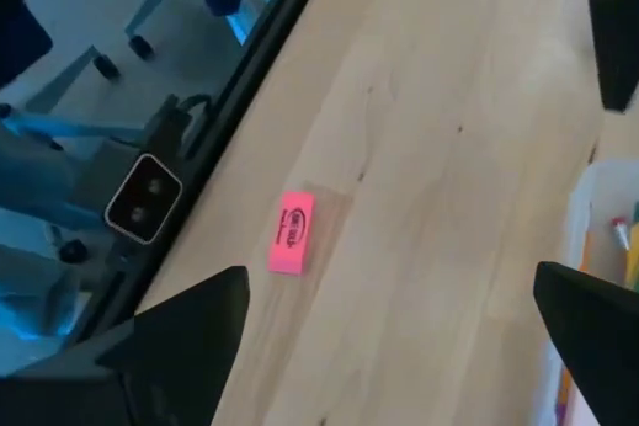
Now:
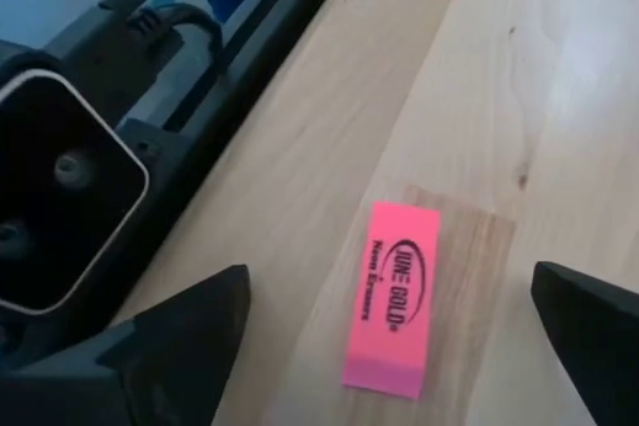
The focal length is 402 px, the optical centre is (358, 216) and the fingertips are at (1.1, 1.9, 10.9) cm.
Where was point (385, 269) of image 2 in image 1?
[288, 221]
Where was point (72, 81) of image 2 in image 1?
[154, 154]
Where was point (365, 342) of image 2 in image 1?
[277, 253]
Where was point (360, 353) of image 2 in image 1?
[275, 257]
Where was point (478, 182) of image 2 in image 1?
[338, 178]
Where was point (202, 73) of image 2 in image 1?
[202, 125]
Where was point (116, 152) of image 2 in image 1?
[169, 178]
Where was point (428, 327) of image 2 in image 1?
[305, 246]
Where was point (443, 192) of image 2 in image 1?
[321, 184]
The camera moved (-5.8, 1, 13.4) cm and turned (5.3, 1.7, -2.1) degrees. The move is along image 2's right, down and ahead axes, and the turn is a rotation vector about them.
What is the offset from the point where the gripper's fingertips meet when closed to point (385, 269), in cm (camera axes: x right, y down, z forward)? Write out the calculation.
In image 1: (288, 221)
Lens distortion: small
Without the rotation = (288, 221) rotated by (-5.3, -1.7, 2.1) degrees = (274, 256)
Parallax in x = 274 - 385 = -111 px
Pixels from centre = 274 - 358 = -84 px
Depth = (focal length · move right - pixels from centre · move ahead) / parallax = (402 · (-5.8) - (-84) · 13.4) / (-111) = (-2331.6 - (-1125.6)) / (-111) = -1206 / (-111) = 10.9 cm
Right of the camera = (x - centre x) · depth / focal length = (385 - 358) · 10.9 / 402 = 0.7 cm
Down from the camera = (y - centre y) · depth / focal length = (269 - 216) · 10.9 / 402 = 1.4 cm
From the fingertips = (right, down, depth) - fingertips = (0.7, 1.4, 10.9) - (1.1, 1.9, 10.9) = (-0.4, -0.5, 0.0) cm
Would closing now pinch that exact spot? yes
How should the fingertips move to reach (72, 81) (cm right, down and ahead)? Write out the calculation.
In image 1: (154, 154)
Lens distortion: small
Without the rotation = (154, 154) rotated by (-5.3, -1.7, 2.1) degrees = (143, 183)
Parallax in y = 183 - 81 = 102 px
Pixels from centre = 183 - 216 = -33 px
Depth = (focal length · move down - pixels from centre · move ahead) / parallax = (402 · 1 - (-33) · 13.4) / 102 = (402 - (-442.2)) / 102 = 844.2 / 102 = 8.3 cm
Right of the camera = (x - centre x) · depth / focal length = (72 - 358) · 8.3 / 402 = -5.9 cm
Down from the camera = (y - centre y) · depth / focal length = (81 - 216) · 8.3 / 402 = -2.8 cm
From the fingertips = (right, down, depth) - fingertips = (-5.9, -2.8, 8.3) - (1.1, 1.9, 10.9) = (-7.0, -4.7, -2.6) cm
Would closing now pinch that exact spot? no
